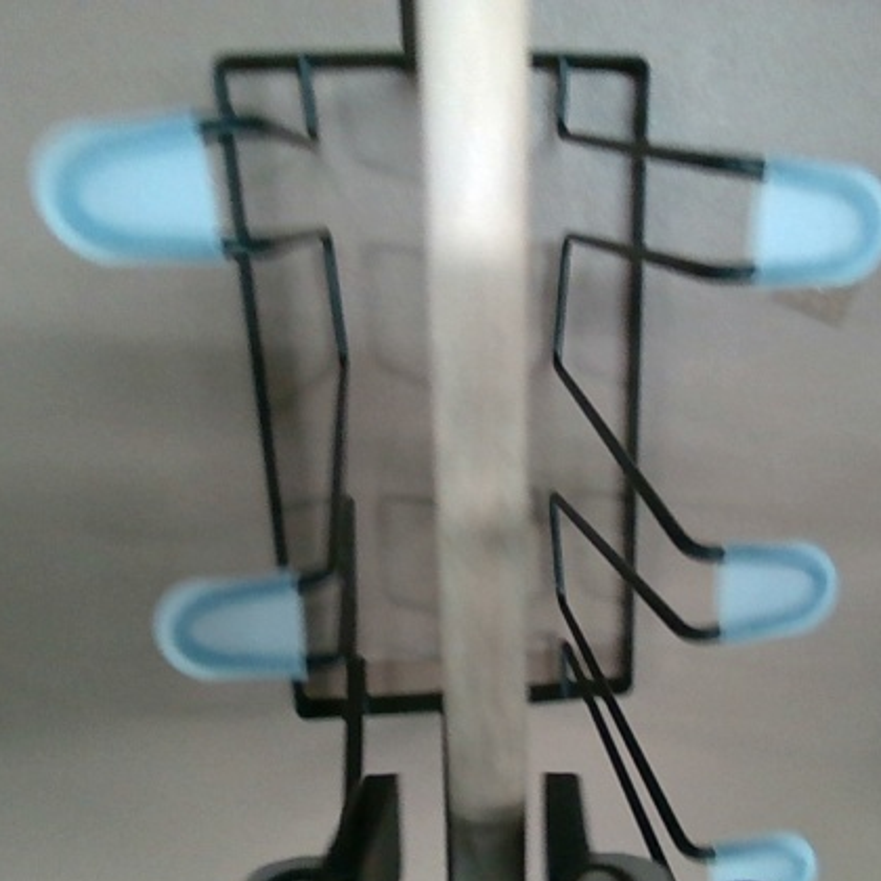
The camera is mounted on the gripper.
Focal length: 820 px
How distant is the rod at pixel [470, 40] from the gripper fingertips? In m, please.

0.138 metres

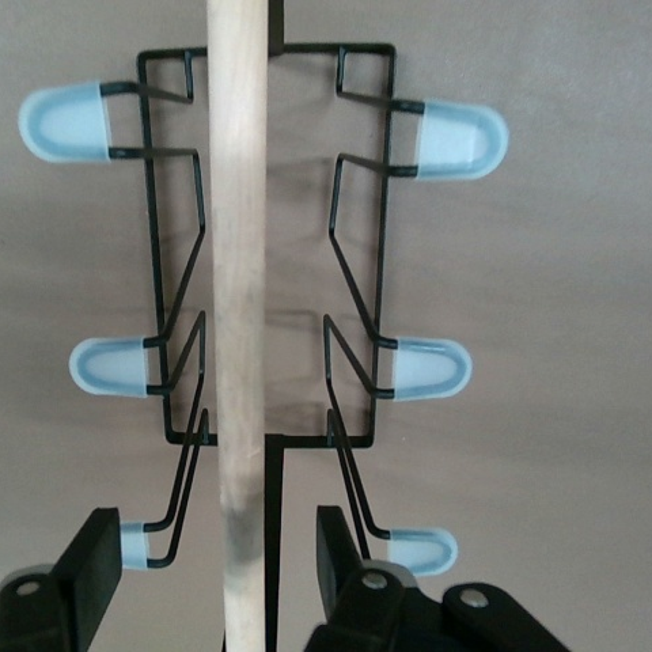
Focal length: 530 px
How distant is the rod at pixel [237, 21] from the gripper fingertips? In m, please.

0.139 metres

